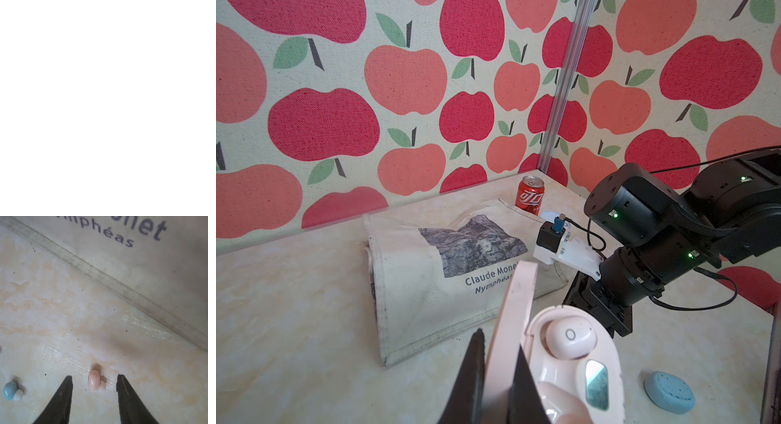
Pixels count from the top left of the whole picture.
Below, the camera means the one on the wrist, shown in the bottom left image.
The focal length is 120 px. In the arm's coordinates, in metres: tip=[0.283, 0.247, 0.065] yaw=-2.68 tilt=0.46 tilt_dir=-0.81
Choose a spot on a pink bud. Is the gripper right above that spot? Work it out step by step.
Pink bud: pixel (94, 380)
Where the gripper would land: (100, 357)
Offset right in the image ≈ -0.006 m
Offset up in the image ≈ -0.025 m
Image right, in the arm's axes = (cos(yaw), sin(yaw)) = (cos(-2.68), sin(-2.68)) = (-0.895, -0.445)
Image up, in the arm's axes = (-sin(yaw), cos(yaw)) = (0.445, -0.895)
Move = offset right × image right + offset up × image up = -0.006 × (-0.895, -0.445) + (-0.025) × (0.445, -0.895) = (-0.006, 0.025) m
Target = tip + move = (0.283, 0.247) + (-0.006, 0.025) = (0.277, 0.272) m
Distance to move = √((-0.006)² + 0.025²) = 0.026 m
Lined up (within 0.02 m)? 0.026 ≥ 0.02, so no
